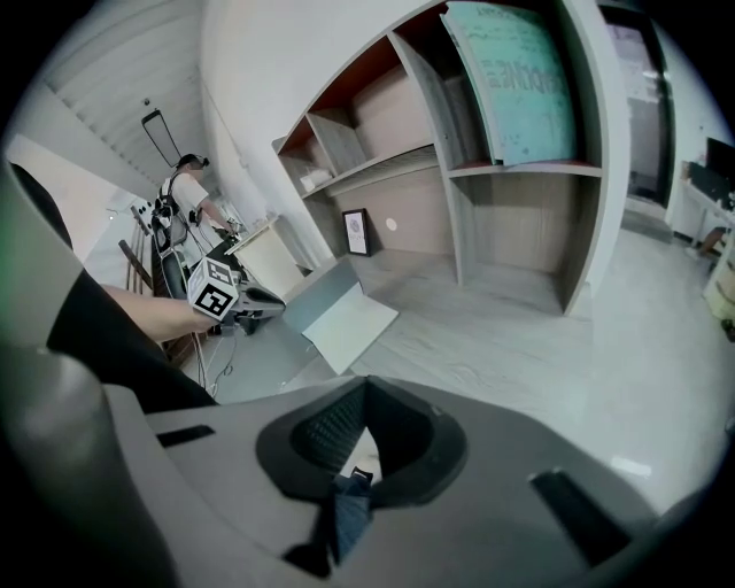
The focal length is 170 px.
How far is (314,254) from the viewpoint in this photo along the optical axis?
1.45 m

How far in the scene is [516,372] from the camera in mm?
230

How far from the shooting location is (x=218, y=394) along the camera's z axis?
1102 mm

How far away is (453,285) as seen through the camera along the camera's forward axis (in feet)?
1.44

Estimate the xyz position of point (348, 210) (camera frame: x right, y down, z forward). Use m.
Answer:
(-0.087, -0.366, 0.725)

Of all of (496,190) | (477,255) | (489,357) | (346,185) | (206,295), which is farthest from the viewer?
(346,185)

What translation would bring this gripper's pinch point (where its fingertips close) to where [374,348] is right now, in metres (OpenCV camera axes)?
(0.023, 0.077, 0.287)

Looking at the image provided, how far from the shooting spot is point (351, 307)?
1.740 feet

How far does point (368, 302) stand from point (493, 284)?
1.139ft

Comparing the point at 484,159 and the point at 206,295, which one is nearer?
the point at 206,295

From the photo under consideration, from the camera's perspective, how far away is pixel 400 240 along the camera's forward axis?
25.80 inches

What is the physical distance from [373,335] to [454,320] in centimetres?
19.1

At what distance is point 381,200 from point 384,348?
0.50m

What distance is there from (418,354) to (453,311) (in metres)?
0.13

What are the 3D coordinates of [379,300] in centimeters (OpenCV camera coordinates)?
(3.4, 2.2, 51.4)

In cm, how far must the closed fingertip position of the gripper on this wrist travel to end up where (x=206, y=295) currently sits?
29.7

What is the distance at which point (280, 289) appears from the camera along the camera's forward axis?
4.065ft

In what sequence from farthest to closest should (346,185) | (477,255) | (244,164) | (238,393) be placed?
(244,164) > (238,393) > (346,185) > (477,255)

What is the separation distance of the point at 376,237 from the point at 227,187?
3.42 m

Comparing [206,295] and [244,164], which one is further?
[244,164]

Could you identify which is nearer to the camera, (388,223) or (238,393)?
(388,223)

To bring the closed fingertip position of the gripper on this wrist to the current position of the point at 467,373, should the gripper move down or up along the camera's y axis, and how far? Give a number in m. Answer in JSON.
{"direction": "down", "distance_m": 0.092}

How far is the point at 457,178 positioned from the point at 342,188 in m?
0.49

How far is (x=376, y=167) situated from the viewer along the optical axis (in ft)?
1.52

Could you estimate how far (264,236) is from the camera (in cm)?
104.3

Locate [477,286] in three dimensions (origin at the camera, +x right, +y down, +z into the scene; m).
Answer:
(0.278, -0.017, 0.401)

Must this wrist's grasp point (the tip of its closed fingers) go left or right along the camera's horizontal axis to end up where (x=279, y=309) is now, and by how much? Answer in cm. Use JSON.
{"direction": "left", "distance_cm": 19.4}
